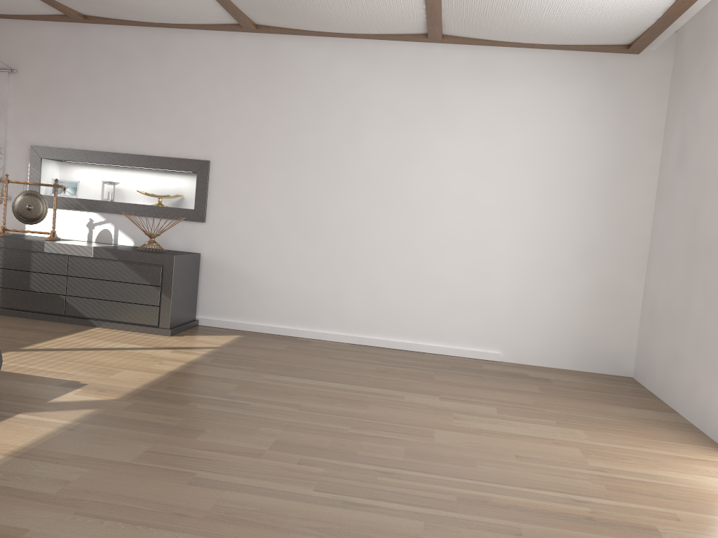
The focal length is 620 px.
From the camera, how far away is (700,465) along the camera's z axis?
9.53 feet

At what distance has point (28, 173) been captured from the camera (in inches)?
211

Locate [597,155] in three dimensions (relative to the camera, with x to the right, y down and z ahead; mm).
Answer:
(1802, -862, 4707)

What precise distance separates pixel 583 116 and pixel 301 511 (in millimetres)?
3790

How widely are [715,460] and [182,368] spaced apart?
9.55 ft

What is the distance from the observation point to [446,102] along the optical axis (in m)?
4.83

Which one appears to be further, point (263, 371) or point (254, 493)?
point (263, 371)

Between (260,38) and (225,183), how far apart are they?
120 centimetres

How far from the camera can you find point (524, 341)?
486 centimetres

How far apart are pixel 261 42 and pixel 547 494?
405 cm

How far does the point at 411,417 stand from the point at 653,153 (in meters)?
2.90

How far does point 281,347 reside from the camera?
4.65 m

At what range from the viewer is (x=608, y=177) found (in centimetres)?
470

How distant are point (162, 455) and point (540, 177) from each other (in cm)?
350

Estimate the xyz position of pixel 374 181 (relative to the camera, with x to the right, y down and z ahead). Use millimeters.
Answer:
(120, -700, 4949)

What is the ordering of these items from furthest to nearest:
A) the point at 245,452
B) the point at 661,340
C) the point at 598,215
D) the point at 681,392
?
1. the point at 598,215
2. the point at 661,340
3. the point at 681,392
4. the point at 245,452

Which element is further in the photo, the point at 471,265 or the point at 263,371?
the point at 471,265

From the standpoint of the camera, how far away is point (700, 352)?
11.8 ft

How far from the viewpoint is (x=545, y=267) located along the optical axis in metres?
4.81

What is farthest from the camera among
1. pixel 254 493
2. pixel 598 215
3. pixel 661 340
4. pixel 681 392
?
pixel 598 215

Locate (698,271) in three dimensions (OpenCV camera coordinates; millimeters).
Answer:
(2049, 15, 3750)

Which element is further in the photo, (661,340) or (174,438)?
(661,340)

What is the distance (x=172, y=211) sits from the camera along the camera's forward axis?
5.17 m
